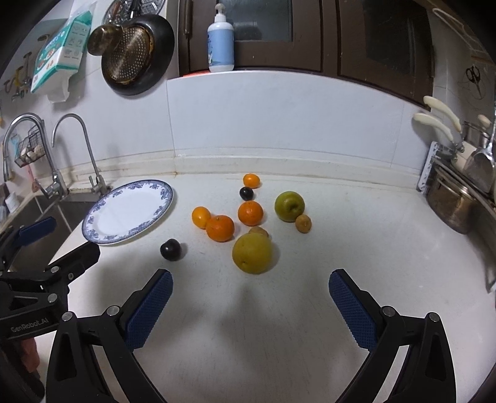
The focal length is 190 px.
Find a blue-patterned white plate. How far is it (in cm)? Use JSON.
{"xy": [133, 206], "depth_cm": 34.8}
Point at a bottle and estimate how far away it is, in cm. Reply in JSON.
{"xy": [216, 59], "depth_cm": 31.1}
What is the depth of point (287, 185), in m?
0.41
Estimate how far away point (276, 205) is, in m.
0.30
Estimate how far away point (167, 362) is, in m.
0.14
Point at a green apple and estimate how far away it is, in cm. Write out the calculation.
Position in the image: (290, 205)
Endpoints: (278, 216), (299, 195)
Size in the image = sqrt((299 - 278)**2 + (216 - 195)**2) = 30 px
Real size ~ 4.8 cm
Distance from the camera = focal length * real size / size in the image = 190 * 4.8 / 30 = 30.4 cm
